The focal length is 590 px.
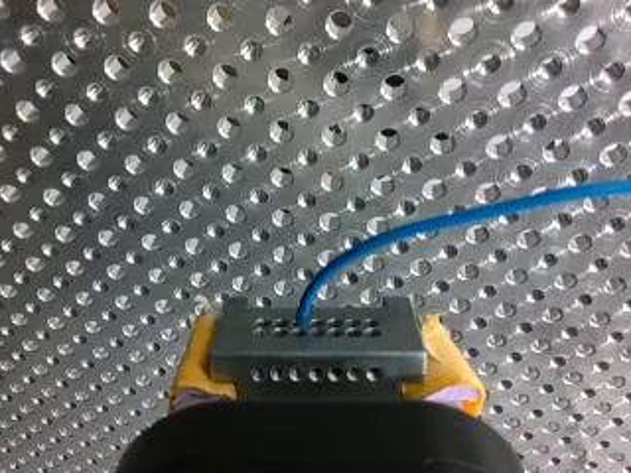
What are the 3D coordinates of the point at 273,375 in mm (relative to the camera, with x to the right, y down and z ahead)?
(-9, 28, 120)

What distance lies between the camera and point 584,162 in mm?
219

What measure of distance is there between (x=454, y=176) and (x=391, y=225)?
0.111ft

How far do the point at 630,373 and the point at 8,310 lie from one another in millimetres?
309

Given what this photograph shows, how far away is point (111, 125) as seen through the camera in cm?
23.2

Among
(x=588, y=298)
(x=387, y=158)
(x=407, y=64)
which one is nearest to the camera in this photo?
(x=407, y=64)

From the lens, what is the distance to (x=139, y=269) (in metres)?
0.276

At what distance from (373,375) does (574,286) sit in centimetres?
16.5

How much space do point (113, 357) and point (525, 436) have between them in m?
0.227

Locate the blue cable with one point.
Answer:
[478,211]

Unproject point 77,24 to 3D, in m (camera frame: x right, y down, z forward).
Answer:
(-0.083, -0.074, 0.209)

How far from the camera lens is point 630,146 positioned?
0.213 metres

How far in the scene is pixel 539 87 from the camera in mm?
204

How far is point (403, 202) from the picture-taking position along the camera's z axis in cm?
23.8

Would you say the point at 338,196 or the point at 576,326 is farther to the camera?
the point at 576,326

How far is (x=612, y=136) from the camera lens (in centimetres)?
21.2

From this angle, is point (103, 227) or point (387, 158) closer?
point (387, 158)

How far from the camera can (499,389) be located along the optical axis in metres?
0.298
